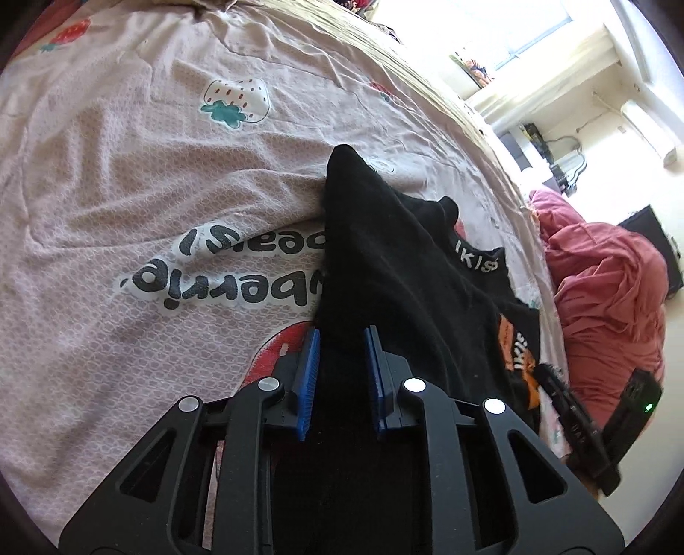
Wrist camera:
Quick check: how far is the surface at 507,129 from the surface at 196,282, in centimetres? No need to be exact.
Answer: 327cm.
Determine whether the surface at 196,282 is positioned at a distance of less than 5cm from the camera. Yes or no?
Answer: No.
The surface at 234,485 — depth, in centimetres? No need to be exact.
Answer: 4cm.
